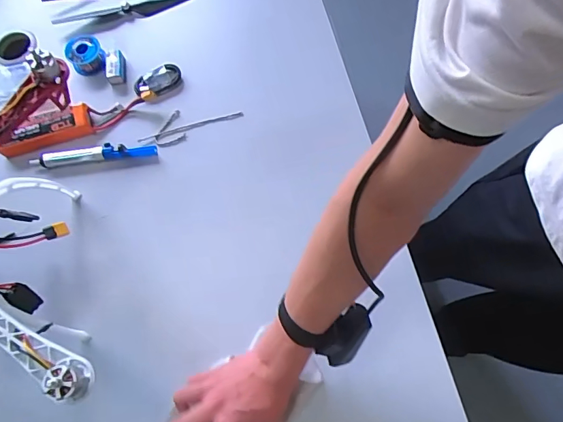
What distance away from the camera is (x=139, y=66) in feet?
2.647

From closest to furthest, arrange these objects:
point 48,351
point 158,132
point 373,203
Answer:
point 373,203, point 48,351, point 158,132

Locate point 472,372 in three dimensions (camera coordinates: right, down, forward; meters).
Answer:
(0.476, 0.404, 1.117)

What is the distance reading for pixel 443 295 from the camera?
1.157 meters

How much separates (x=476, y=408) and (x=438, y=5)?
1092mm

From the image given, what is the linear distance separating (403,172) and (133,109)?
1.662 ft

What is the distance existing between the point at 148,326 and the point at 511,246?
0.493m

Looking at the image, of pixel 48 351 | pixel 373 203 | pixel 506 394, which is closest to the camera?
pixel 373 203

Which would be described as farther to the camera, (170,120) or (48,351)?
(170,120)

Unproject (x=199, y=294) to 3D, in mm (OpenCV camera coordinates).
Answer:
(-118, 121, 648)

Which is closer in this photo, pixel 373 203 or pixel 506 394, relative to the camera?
pixel 373 203

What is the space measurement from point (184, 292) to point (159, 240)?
0.270 ft

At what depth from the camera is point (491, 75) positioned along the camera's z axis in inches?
8.99

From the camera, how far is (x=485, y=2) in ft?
0.701

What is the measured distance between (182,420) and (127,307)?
18.8 centimetres

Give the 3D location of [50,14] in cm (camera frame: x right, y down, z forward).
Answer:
(-37.6, -32.0, 72.8)

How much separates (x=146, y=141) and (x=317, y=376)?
40.8 cm

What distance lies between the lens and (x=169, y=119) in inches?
26.46

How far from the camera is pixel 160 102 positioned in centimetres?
68.1

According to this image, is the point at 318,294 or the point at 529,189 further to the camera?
the point at 529,189

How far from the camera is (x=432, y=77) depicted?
0.246m

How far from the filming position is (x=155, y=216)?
0.643 meters

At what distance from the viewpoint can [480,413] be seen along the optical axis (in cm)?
107.6
